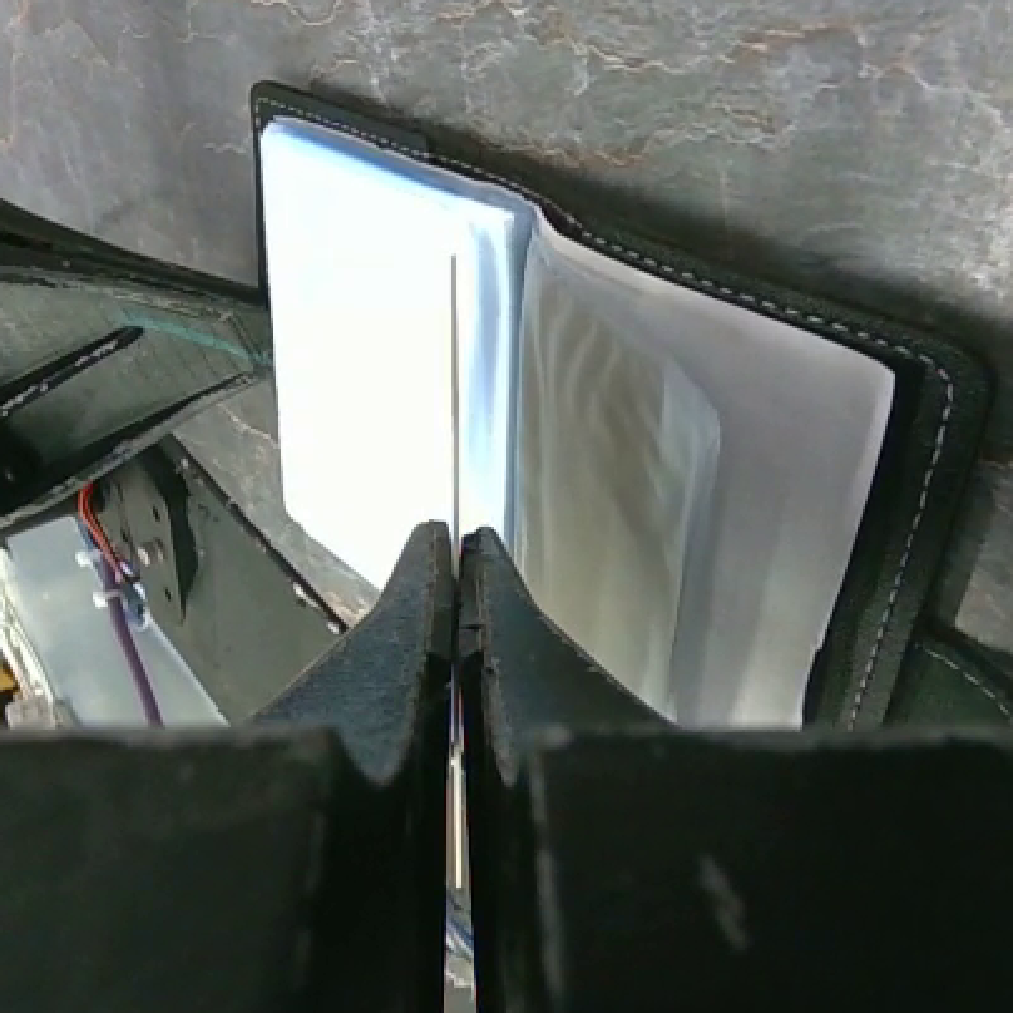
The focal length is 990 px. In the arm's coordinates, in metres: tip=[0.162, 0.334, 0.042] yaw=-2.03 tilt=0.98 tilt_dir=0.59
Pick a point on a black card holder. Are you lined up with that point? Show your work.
Black card holder: at (871, 653)
Spot straight below the gripper: (584, 492)
Error right in the picture ≈ 0.052 m
Error up in the picture ≈ -0.001 m
Picture right, in the arm's axes = (cos(yaw), sin(yaw)) = (cos(-2.03), sin(-2.03)) = (-0.443, -0.896)
Picture up, in the arm's axes = (-sin(yaw), cos(yaw)) = (0.896, -0.443)
Move = error right × picture right + error up × picture up = 0.052 × (-0.443, -0.896) + (-0.001) × (0.896, -0.443) = (-0.024, -0.046) m
Target = tip + move = (0.162, 0.334) + (-0.024, -0.046) = (0.138, 0.288) m
Distance to move = √((-0.024)² + (-0.046)²) = 0.052 m
Lined up (within 0.02 m)? 0.052 ≥ 0.02, so no
